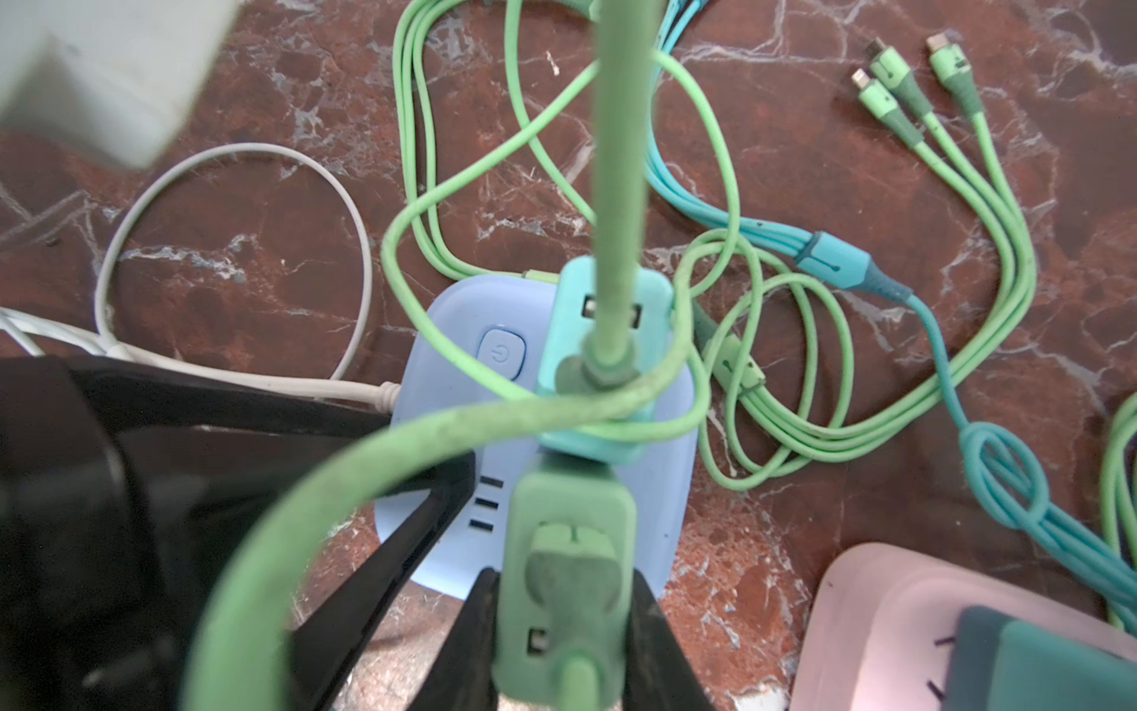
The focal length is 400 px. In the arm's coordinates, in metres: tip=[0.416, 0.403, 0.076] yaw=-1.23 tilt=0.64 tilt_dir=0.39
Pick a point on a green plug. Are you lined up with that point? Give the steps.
Green plug: at (570, 523)
Going straight down, the gripper lands at: (549, 587)
Gap right in the image ≈ 0.005 m
Gap up in the image ≈ 0.017 m
Image right, in the arm's axes = (cos(yaw), sin(yaw)) = (cos(-1.23), sin(-1.23)) = (0.334, -0.942)
Image up, in the arm's axes = (-sin(yaw), cos(yaw)) = (0.942, 0.334)
Move = gap right × image right + gap up × image up = 0.005 × (0.334, -0.942) + 0.017 × (0.942, 0.334) = (0.018, 0.001) m
Goal = tip + move = (0.416, 0.403) + (0.018, 0.001) = (0.434, 0.404) m
Length of the move = √(0.018² + 0.001²) = 0.018 m
Lined up (within 0.02 m)? 0.018 < 0.02, so yes
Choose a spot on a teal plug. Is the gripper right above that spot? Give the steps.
Teal plug: at (651, 296)
Going straight down, the gripper lands at: (549, 587)
Gap right in the image ≈ 0.023 m
Gap up in the image ≈ 0.060 m
Image right, in the arm's axes = (cos(yaw), sin(yaw)) = (cos(-1.23), sin(-1.23)) = (0.334, -0.942)
Image up, in the arm's axes = (-sin(yaw), cos(yaw)) = (0.942, 0.334)
Move = gap right × image right + gap up × image up = 0.023 × (0.334, -0.942) + 0.060 × (0.942, 0.334) = (0.064, -0.002) m
Goal = tip + move = (0.416, 0.403) + (0.064, -0.002) = (0.480, 0.401) m
Length of the move = √(0.064² + (-0.002)²) = 0.064 m
Lined up (within 0.02 m)? 0.064 ≥ 0.02, so no
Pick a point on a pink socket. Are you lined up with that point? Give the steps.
Pink socket: at (911, 615)
Going straight down, the gripper lands at: (549, 587)
Gap right in the image ≈ 0.109 m
Gap up in the image ≈ -0.019 m
Image right, in the arm's axes = (cos(yaw), sin(yaw)) = (cos(-1.23), sin(-1.23)) = (0.334, -0.942)
Image up, in the arm's axes = (-sin(yaw), cos(yaw)) = (0.942, 0.334)
Move = gap right × image right + gap up × image up = 0.109 × (0.334, -0.942) + (-0.019) × (0.942, 0.334) = (0.019, -0.109) m
Goal = tip + move = (0.416, 0.403) + (0.019, -0.109) = (0.435, 0.294) m
Length of the move = √(0.019² + (-0.109)²) = 0.111 m
Lined up (within 0.02 m)? 0.111 ≥ 0.02, so no
